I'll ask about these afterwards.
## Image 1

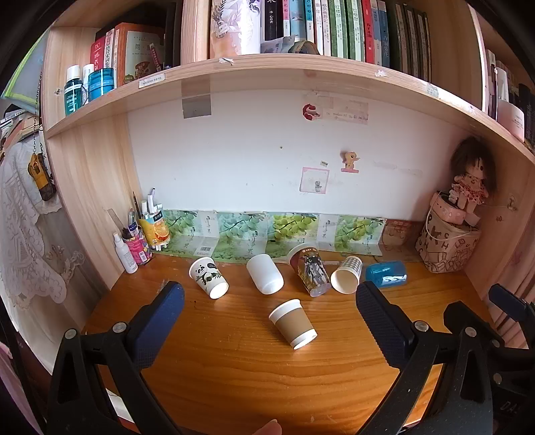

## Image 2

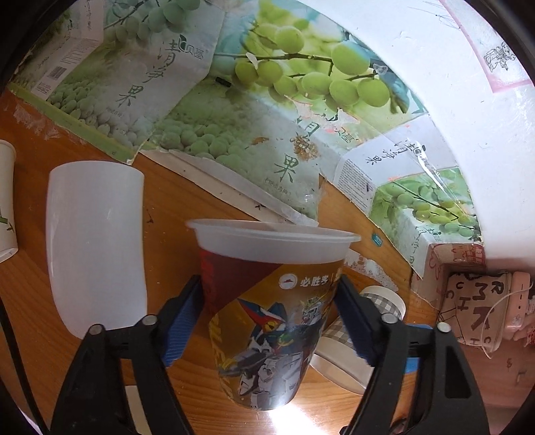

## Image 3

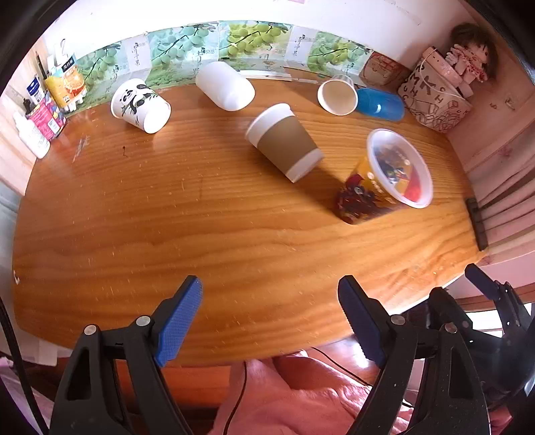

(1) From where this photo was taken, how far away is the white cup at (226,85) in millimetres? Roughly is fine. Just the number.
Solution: 248
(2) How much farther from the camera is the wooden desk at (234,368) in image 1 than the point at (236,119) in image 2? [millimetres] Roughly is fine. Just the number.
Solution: 161
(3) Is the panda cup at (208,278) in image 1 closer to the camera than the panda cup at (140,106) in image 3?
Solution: No.
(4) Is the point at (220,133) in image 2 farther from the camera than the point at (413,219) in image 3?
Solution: No.
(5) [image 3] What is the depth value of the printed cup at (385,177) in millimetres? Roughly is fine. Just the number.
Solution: 155
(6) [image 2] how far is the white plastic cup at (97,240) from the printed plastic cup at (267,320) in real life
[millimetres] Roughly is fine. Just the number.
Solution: 85
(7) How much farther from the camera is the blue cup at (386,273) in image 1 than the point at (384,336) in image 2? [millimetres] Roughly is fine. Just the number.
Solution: 385
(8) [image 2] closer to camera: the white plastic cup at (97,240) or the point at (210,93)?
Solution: white plastic cup at (97,240)
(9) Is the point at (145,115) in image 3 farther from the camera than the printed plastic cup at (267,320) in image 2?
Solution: Yes.
